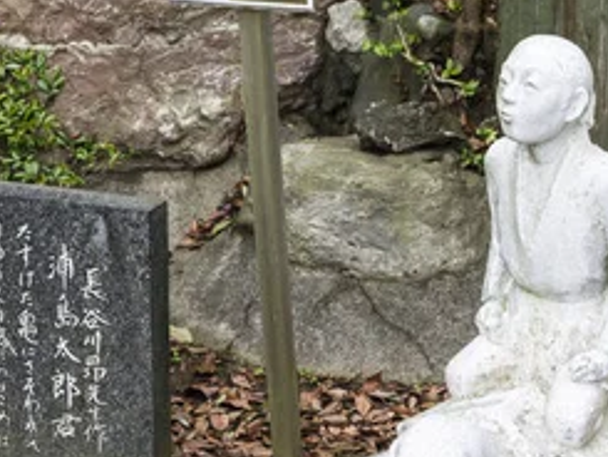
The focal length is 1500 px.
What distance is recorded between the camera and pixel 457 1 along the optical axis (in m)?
6.69

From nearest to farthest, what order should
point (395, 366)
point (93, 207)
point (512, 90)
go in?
point (512, 90) < point (93, 207) < point (395, 366)

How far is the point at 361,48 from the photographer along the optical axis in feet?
22.6

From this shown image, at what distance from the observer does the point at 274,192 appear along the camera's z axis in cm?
498

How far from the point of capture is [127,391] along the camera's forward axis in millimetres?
4791

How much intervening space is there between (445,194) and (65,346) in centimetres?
197

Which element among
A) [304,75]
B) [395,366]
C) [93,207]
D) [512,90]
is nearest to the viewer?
[512,90]

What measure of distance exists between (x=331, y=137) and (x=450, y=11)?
31.7 inches

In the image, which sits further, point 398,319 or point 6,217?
point 398,319

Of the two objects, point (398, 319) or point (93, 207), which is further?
point (398, 319)

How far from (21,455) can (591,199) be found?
2.18 meters

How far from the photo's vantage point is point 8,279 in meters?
4.87

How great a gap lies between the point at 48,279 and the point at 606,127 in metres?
2.10

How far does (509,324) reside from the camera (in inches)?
168

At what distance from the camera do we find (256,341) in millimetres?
6142

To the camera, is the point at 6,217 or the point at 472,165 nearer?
the point at 6,217

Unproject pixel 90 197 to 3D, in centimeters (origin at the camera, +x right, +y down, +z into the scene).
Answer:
(-66, -10, 470)

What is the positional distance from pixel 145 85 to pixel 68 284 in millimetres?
2387

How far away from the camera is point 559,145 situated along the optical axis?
157 inches

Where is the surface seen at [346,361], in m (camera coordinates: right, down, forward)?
(0.17, 0.53, 5.97)

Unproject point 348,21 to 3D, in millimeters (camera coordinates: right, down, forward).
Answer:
(209, -970, 6970)

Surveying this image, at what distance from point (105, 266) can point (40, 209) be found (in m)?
0.28

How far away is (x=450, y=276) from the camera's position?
237 inches
